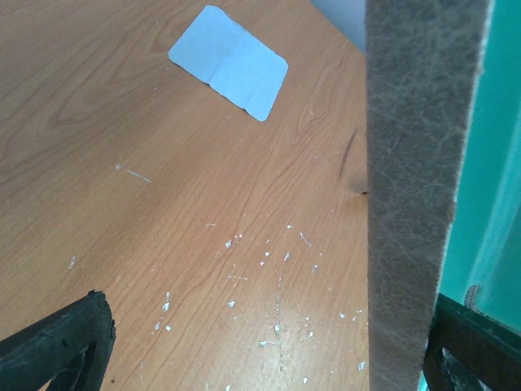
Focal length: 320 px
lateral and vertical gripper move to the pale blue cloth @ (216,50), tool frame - left by 2.3in / up by 2.8in
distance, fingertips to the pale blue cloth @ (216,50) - 15.1in
